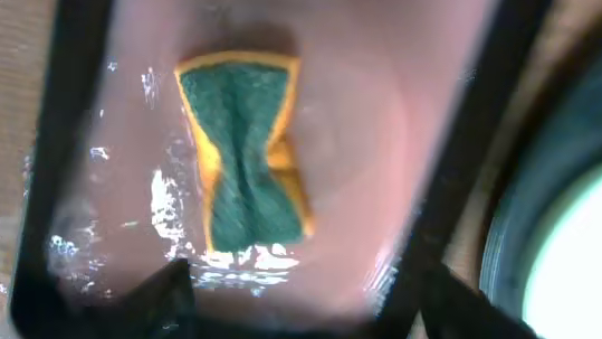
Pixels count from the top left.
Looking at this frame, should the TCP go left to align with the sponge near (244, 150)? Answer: yes
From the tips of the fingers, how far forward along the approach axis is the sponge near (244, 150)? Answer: around 71 millimeters
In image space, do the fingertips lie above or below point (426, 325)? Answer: above
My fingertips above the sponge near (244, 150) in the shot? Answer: no
